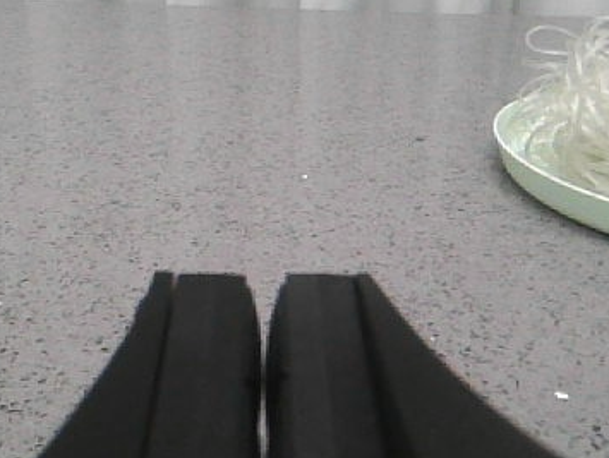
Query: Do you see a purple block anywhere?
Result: no
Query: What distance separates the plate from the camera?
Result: approx. 381 mm
